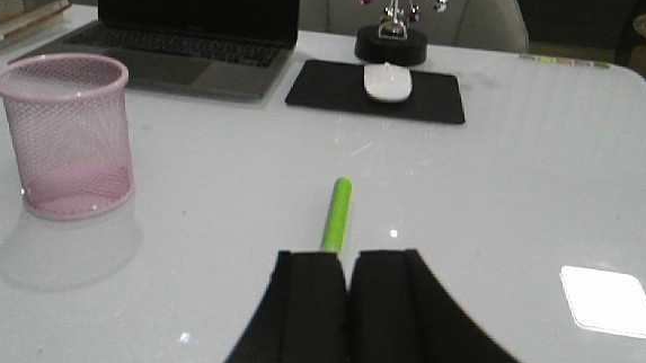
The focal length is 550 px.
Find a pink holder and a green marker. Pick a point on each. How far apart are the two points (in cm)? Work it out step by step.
Pink holder: pixel (63, 99), depth ≈ 37.4 cm
Green marker: pixel (334, 235), depth ≈ 40.7 cm
Difference across the image ≈ 20.5 cm
Depth difference = 40.7 - 37.4 = 3.3 cm
Distance = sqrt(difference across the image^2 + depth difference^2) = sqrt(20.5^2 + 3.3^2) = 20.8 cm
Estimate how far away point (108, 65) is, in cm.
44.1
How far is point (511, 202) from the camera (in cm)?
48.9
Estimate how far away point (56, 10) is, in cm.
81.4
